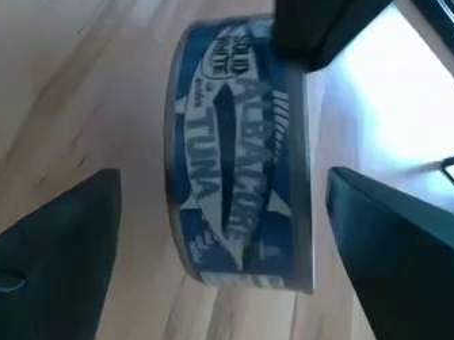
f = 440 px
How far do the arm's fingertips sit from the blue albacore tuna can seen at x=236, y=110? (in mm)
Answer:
20 millimetres.
